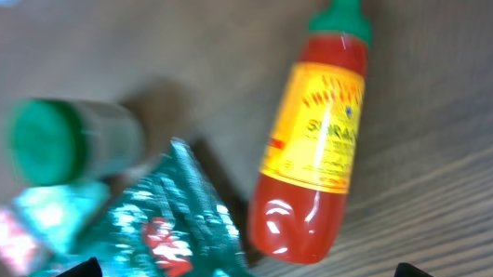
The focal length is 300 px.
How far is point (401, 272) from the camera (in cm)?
9.1
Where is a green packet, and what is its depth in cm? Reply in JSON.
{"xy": [163, 243], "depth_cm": 27.3}
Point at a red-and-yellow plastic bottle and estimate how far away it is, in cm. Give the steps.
Pixel: (303, 181)
Edge pixels: (278, 119), (356, 139)
Size in the image = √((356 - 278)² + (139 - 119)²) = 81 px
Real size ≈ 5.1 cm
Distance = focal length · real size / size in the image = 300 · 5.1 / 81 = 18.9 cm
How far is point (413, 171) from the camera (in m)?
0.213
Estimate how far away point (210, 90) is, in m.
0.262
